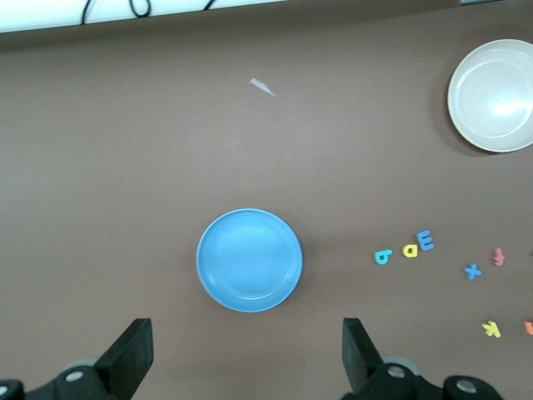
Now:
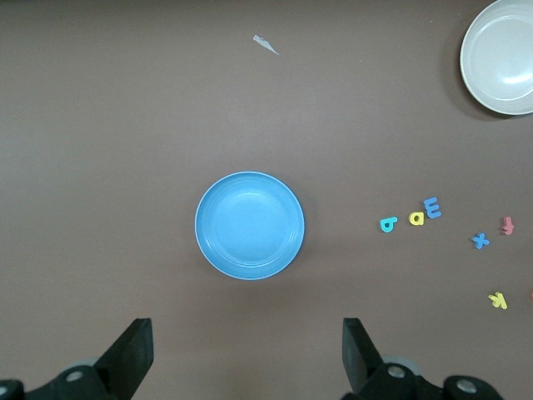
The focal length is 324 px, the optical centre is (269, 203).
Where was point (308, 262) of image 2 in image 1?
[306, 294]
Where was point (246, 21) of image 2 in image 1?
[243, 65]
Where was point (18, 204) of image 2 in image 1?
[27, 240]
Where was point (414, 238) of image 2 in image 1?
[408, 270]
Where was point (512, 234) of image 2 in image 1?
[503, 265]
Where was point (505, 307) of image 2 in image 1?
[498, 336]
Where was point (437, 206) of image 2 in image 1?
[430, 238]
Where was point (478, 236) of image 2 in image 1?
[470, 267]
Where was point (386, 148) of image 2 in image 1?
[379, 184]
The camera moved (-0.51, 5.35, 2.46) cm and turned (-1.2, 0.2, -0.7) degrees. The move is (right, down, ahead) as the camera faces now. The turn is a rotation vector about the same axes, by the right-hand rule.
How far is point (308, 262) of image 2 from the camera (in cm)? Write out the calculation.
Same point in image 1: (306, 294)
Lens distortion: small
With the camera's turn undone = (306, 294) rotated by (1.2, -0.2, 0.7) degrees = (304, 287)
Shift in y = 287 - 262 = 25 px
Pixels from centre = 287 - 203 = 84 px
Depth = (focal length * move down - pixels from centre * move ahead) / shift = (324 * 5.35 - 84 * 2.46) / 25 = (1733.4 - 206.64) / 25 = 1526.76 / 25 = 61.1 cm
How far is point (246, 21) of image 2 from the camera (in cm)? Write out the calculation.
Same point in image 1: (243, 65)
Lens distortion: small
With the camera's turn undone = (243, 65) rotated by (1.2, -0.2, 0.7) degrees = (243, 57)
Shift in y = 57 - 21 = 36 px
Pixels from centre = 57 - 203 = -146 px
Depth = (focal length * move down - pixels from centre * move ahead) / shift = (324 * 5.35 - (-146) * 2.46) / 36 = (1733.4 - (-359.16)) / 36 = 2092.56 / 36 = 58.1 cm
